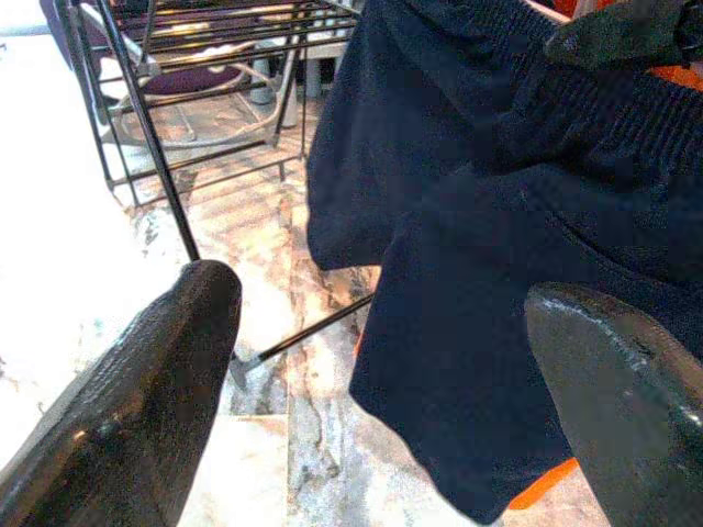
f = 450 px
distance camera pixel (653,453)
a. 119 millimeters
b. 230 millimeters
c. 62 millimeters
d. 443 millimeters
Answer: c.
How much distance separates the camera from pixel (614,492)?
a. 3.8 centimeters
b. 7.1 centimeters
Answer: b.
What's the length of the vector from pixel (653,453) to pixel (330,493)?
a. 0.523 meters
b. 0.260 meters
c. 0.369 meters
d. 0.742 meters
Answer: d.
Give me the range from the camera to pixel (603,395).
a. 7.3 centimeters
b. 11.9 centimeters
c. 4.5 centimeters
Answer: a.
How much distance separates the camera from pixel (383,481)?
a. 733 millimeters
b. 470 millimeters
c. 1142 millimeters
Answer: a.
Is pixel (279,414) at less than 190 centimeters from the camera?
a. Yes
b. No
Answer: a.
